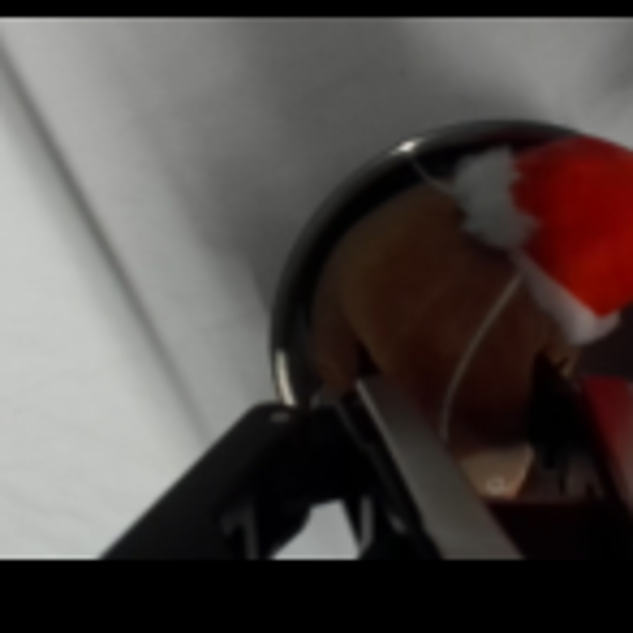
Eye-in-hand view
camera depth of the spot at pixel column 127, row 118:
188 mm
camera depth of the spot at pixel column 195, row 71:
181 mm
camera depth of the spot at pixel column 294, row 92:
181 mm
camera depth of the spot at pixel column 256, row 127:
185 mm
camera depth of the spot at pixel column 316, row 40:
175 mm
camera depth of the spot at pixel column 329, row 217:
146 mm
